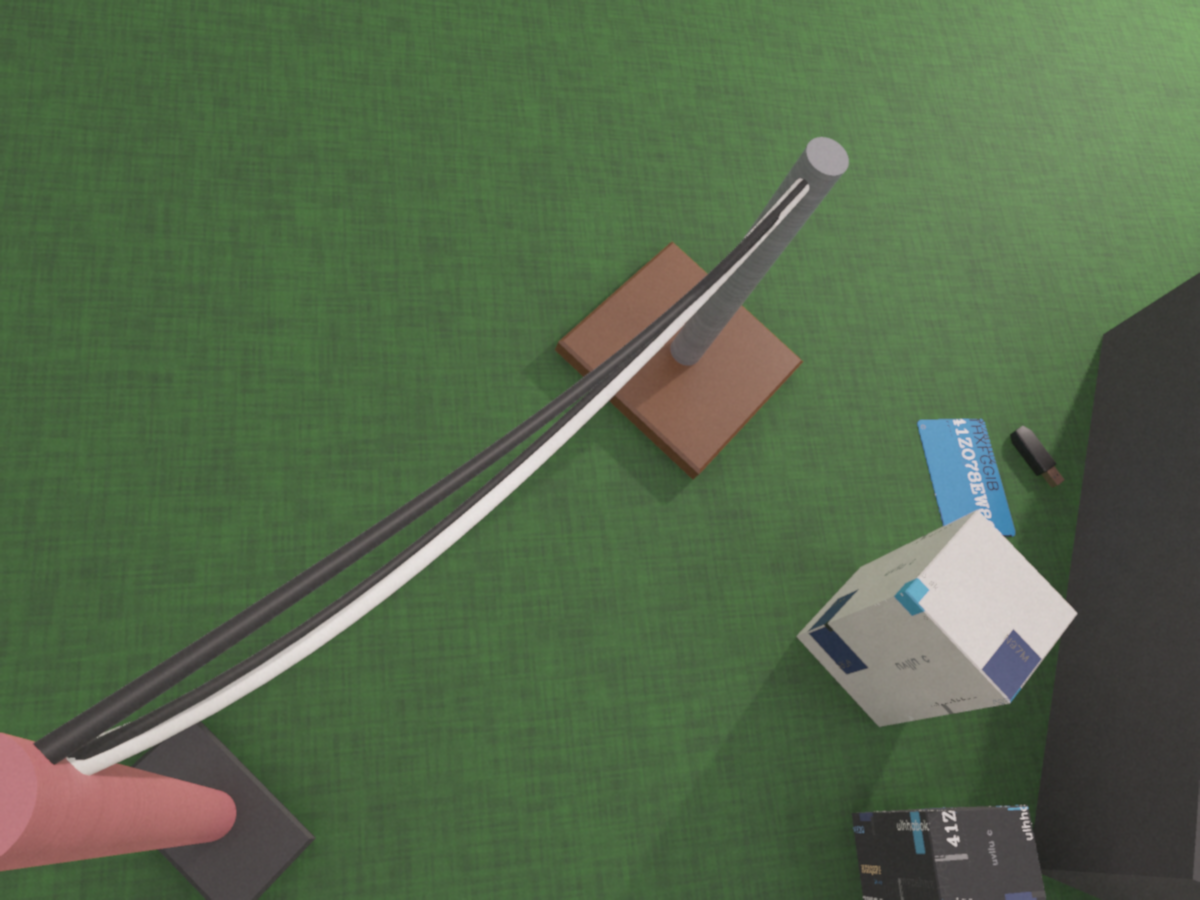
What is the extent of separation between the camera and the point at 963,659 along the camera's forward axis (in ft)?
1.514

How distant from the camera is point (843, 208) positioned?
0.708m

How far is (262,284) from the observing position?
1.872ft

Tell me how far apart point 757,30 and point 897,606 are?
1.634 feet

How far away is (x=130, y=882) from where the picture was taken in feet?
1.463

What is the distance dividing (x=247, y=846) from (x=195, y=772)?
1.71 inches

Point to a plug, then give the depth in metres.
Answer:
(1036, 455), 0.656 metres

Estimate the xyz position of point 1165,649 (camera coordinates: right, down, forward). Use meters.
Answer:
(0.316, 0.112, 0.529)

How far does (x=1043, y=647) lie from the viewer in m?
0.470

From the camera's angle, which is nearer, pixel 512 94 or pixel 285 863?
pixel 285 863

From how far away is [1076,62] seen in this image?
2.748 feet

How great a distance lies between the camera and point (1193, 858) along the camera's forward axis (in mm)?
455

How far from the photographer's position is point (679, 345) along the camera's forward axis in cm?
59.4

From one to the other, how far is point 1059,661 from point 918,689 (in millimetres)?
163

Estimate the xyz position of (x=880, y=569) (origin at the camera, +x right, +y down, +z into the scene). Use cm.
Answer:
(16.3, 7.0, 55.0)

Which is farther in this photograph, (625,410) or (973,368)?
(973,368)

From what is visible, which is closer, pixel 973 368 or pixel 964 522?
pixel 964 522

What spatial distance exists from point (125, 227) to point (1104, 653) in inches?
25.28
